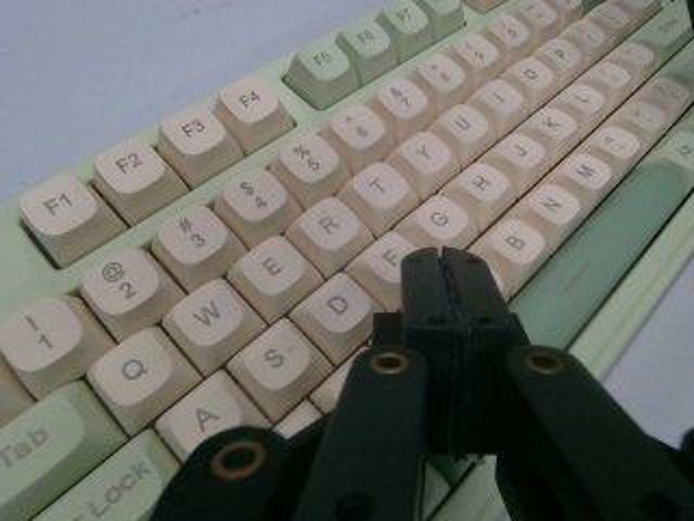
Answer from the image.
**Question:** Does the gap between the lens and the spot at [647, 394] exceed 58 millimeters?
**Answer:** Yes

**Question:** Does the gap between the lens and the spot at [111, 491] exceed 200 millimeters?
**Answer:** No

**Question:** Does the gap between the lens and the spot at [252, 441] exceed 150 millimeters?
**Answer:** No

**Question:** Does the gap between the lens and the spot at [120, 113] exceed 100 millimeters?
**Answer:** Yes

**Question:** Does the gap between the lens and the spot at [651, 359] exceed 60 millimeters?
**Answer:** Yes

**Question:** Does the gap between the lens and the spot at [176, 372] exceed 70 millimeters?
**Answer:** Yes

